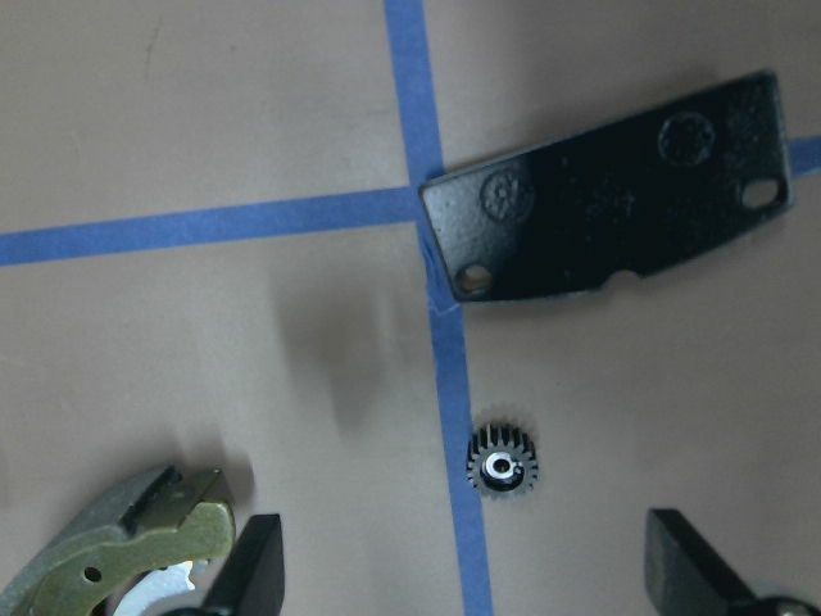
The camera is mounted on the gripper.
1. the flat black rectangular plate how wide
1.6 in
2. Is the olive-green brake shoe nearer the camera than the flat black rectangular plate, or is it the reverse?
the flat black rectangular plate
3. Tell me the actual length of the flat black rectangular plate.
3.5 in
